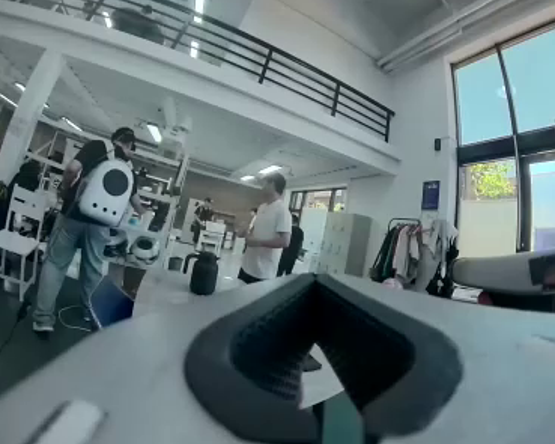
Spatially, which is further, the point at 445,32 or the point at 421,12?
the point at 421,12

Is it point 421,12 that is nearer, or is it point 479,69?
point 479,69

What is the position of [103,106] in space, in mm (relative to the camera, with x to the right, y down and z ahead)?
(-3768, -2163, 3845)

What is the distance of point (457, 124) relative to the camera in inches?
107.50

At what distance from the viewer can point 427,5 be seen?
2.415 meters

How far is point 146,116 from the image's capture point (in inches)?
155.12

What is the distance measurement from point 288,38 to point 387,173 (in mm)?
2905

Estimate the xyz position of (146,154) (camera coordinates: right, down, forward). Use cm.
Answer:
(-148.1, -68.4, 233.6)

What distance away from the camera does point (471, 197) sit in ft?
8.587

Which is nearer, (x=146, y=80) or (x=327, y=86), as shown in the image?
(x=146, y=80)

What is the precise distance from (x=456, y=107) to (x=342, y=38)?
2513 mm

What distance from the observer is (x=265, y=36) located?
2772 mm

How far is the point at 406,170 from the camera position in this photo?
3383 mm

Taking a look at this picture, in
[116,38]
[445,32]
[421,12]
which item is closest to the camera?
[116,38]

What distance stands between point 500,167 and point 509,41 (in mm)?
2182

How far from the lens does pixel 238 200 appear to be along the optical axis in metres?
6.679

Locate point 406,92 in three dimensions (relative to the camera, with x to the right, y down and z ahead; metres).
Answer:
(2.454, -2.382, 3.397)

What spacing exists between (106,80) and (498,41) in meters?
6.421

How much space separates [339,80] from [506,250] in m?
3.565

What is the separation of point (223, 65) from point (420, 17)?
405.8 centimetres

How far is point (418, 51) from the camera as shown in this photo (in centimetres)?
283.1

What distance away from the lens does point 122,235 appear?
2.476 metres

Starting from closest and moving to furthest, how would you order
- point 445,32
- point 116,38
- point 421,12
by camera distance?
point 116,38 < point 445,32 < point 421,12
